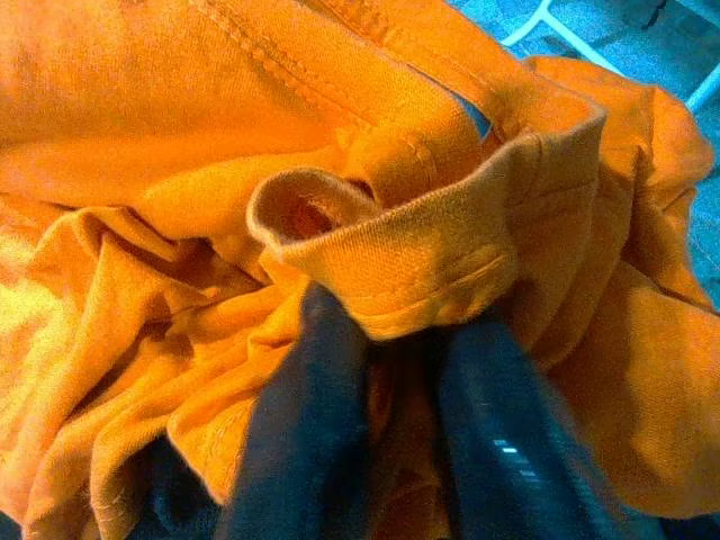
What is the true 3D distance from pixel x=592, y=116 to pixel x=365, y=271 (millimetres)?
61
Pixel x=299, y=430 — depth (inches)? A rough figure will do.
2
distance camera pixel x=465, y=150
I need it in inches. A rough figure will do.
3
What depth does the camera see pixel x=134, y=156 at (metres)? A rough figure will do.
0.11
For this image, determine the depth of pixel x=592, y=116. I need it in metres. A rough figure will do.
0.09
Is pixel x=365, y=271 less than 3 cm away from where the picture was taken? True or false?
False.
